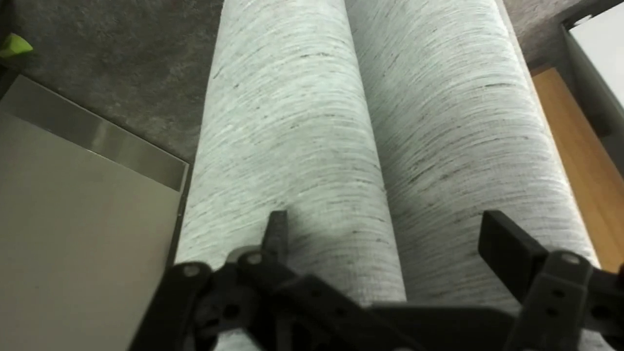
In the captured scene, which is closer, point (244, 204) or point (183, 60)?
point (244, 204)

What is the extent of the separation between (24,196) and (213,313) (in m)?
1.686

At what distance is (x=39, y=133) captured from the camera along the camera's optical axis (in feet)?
4.979

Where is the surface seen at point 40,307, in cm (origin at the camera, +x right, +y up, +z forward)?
(-98.7, -47.6, 129.8)

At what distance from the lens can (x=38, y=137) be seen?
1.513 meters

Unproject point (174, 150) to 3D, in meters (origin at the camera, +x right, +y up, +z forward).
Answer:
(-0.772, 0.147, 1.993)

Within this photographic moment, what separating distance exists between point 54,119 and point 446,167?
6.077 ft

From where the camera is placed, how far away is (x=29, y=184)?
1.421 m

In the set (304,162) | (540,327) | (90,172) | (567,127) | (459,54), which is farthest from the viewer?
(90,172)

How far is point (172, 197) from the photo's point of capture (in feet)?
6.294

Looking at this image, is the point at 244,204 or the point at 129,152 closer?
the point at 244,204

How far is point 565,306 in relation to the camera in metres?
0.086

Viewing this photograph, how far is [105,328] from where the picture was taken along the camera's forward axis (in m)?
1.435

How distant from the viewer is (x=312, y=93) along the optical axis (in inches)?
7.61

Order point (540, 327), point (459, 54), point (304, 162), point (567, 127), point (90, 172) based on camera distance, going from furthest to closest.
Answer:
point (90, 172) → point (567, 127) → point (459, 54) → point (304, 162) → point (540, 327)

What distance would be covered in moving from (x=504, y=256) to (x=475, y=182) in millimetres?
78

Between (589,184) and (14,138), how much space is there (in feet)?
6.905

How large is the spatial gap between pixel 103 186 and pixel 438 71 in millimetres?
1759

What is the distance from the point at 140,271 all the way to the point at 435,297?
1707mm

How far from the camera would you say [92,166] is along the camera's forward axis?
5.396 feet

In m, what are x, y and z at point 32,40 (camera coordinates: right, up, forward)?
(-1.079, 0.526, 1.379)

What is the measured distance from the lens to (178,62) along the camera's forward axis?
4.809 feet
